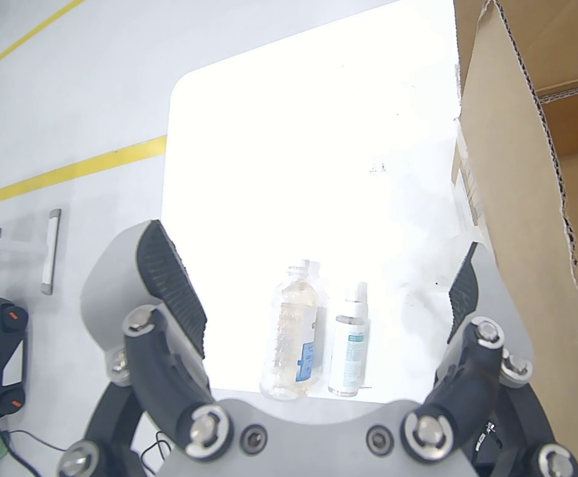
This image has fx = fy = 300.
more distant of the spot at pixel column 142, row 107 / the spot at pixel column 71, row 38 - The spot at pixel column 71, row 38
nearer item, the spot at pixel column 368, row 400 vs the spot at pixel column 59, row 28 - The spot at pixel column 368, row 400
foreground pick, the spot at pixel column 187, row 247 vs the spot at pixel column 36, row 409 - The spot at pixel column 187, row 247
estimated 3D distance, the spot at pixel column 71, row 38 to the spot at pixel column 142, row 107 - 101 centimetres
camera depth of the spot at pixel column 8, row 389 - 161 centimetres
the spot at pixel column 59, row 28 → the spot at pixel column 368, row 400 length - 285 centimetres
